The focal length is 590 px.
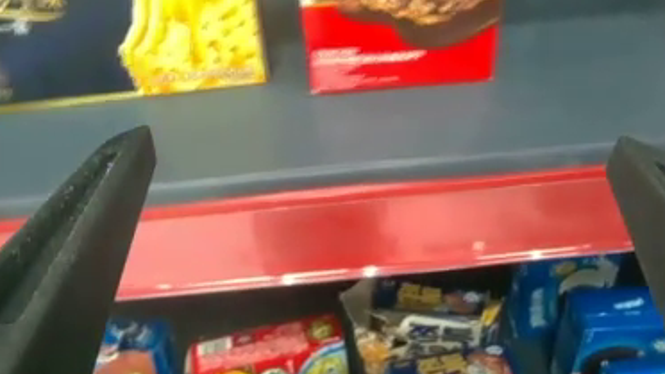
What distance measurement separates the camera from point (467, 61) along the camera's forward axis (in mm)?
294

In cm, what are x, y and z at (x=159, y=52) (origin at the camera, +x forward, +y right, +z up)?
(30.3, -9.0, 7.0)

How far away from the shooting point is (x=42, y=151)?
0.29 meters

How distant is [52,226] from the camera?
0.09m

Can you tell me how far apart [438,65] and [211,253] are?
0.14 meters

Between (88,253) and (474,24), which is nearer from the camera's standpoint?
(88,253)

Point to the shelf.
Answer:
(569, 92)

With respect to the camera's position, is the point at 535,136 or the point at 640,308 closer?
the point at 535,136

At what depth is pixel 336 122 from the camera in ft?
0.93

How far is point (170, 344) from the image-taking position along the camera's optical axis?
0.60 meters

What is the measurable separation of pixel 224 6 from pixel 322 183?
0.345ft

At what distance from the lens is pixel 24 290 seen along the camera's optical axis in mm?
85

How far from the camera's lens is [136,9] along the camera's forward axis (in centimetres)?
28.9

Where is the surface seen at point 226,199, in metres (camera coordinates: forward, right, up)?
(0.258, -0.047, -0.005)

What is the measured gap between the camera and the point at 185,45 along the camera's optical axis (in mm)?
300

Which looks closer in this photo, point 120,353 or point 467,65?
point 467,65

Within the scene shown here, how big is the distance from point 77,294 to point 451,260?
197 millimetres

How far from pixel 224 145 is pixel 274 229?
5.0 cm
